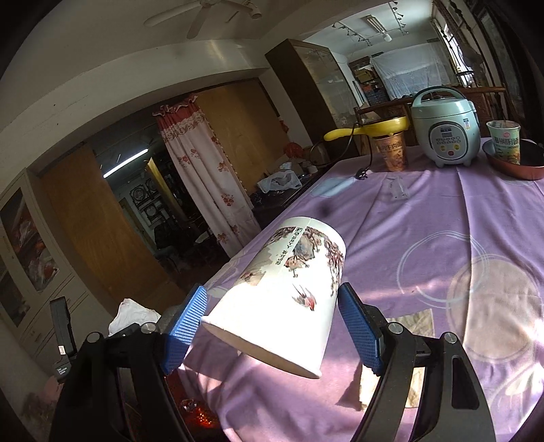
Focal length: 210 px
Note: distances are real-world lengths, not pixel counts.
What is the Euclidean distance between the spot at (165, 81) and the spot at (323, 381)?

198.7 centimetres

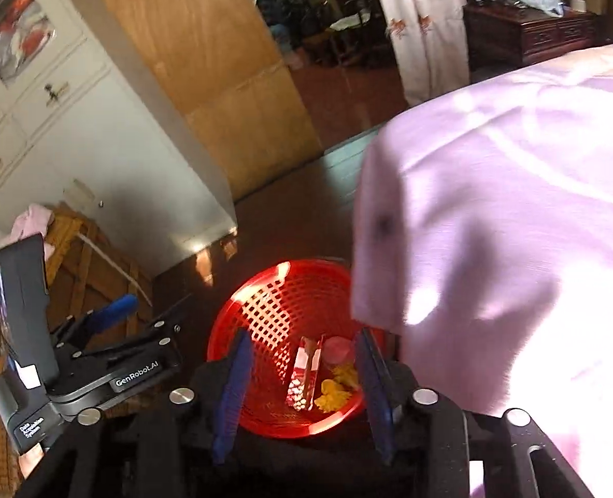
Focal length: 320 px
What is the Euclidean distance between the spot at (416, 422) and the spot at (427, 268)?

7.9 centimetres

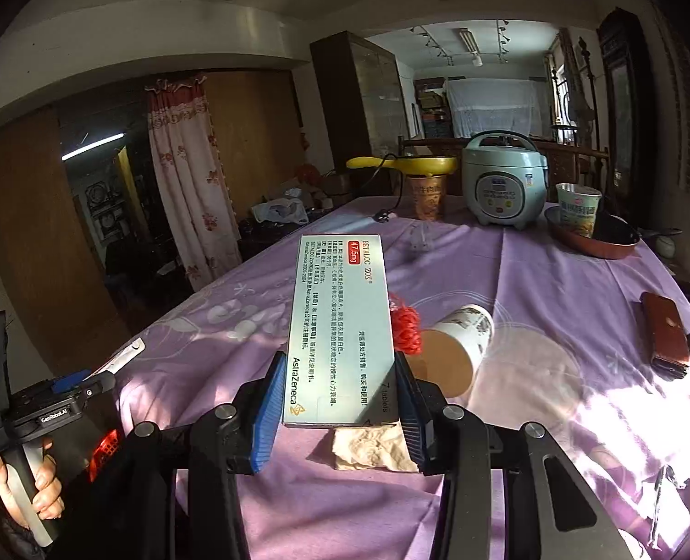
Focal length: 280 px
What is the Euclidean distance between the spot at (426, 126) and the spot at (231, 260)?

451.2 centimetres

